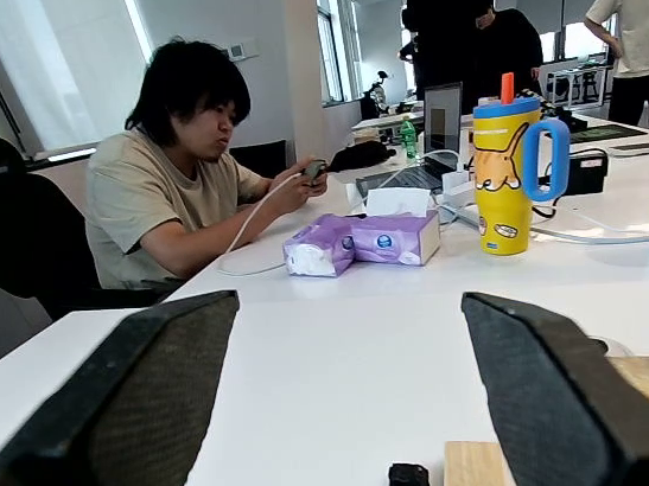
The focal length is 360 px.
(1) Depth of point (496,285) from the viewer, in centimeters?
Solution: 45.0
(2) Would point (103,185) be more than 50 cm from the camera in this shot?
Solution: yes
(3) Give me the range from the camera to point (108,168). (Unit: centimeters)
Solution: 82.3
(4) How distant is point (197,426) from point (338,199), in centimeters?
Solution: 97.5
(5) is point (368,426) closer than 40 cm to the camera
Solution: yes
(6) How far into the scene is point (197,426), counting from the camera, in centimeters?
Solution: 7.4
